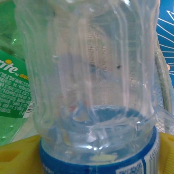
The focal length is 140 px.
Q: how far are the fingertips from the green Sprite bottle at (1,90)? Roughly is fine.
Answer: 0.07 metres, roughly.
